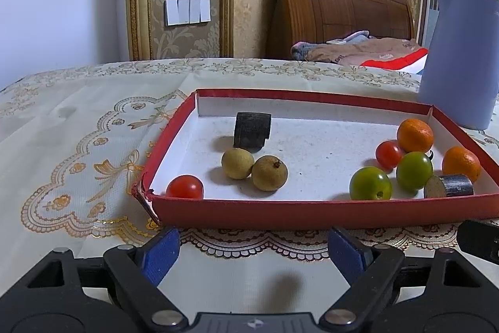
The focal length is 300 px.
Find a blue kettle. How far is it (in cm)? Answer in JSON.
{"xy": [470, 55], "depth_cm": 34.5}
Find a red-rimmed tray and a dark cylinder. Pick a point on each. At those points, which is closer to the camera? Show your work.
Red-rimmed tray: pixel (336, 213), depth ≈ 18.3 cm
Dark cylinder: pixel (252, 130), depth ≈ 27.3 cm
Depths: 18.3 < 27.3
Closer to the camera: red-rimmed tray
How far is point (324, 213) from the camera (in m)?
0.183
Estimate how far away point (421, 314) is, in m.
0.055
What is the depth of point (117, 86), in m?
0.452
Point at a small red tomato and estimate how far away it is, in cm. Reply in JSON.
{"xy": [388, 154], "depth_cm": 25.7}
